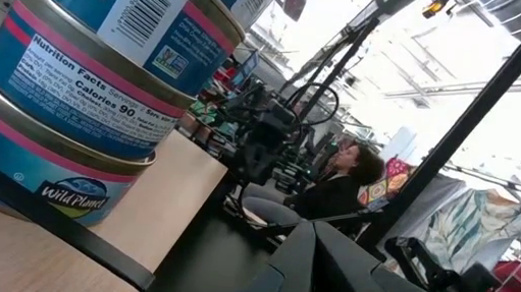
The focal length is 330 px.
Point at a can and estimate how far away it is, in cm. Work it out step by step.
Position in the image: (71, 81)
Endpoints: (51, 126), (107, 45)
Size in pixels = √((107 − 51)² + (126 − 45)²) = 98 px
Physical size ≈ 4.1 cm
Distance from the camera = focal length × physical size ÷ size in pixels = 330 × 4.1 ÷ 98 = 13.8 cm
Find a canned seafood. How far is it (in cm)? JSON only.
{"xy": [175, 32], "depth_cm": 13.8}
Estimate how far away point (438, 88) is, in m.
4.645
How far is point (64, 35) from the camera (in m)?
0.126
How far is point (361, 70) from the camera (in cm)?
487.5
